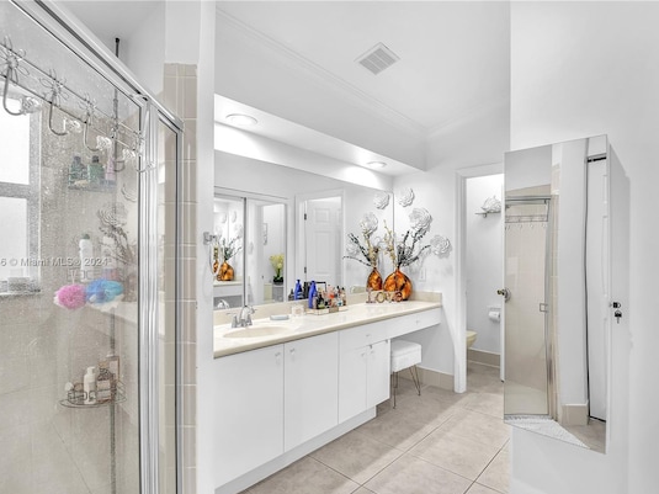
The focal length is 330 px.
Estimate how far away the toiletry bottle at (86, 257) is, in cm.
86.9
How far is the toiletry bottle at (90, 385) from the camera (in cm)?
93.1
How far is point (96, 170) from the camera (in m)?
0.90
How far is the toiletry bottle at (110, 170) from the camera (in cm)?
96.2
